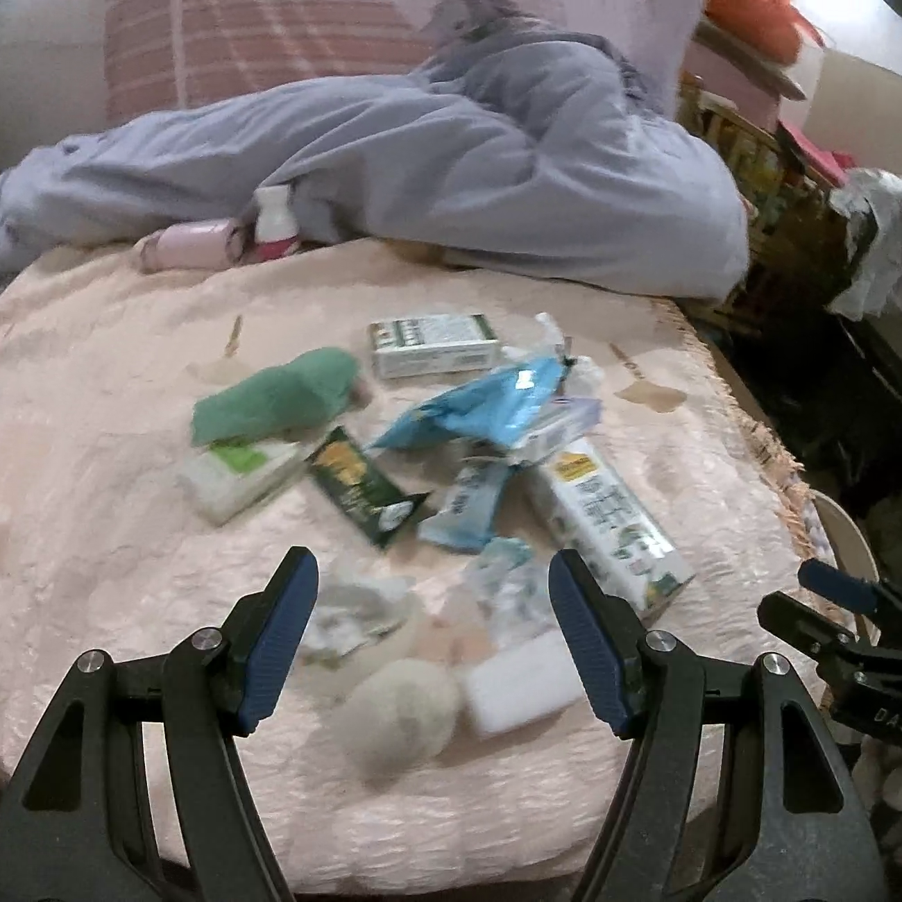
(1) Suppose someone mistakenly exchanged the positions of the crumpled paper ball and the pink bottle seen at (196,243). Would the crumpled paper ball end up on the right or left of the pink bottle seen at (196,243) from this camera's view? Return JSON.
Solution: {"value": "left"}
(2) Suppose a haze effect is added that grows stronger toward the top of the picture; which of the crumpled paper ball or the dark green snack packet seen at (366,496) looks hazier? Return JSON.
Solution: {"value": "the dark green snack packet"}
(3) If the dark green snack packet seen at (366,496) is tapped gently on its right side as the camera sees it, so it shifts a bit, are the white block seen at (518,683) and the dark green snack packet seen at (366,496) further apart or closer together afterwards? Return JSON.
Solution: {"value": "further apart"}
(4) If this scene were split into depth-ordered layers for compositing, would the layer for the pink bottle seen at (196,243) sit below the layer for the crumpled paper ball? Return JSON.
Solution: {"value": "yes"}
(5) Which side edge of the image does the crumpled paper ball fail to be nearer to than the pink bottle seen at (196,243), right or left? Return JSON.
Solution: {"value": "left"}
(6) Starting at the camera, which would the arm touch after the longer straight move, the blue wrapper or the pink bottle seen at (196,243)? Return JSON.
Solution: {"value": "the pink bottle"}
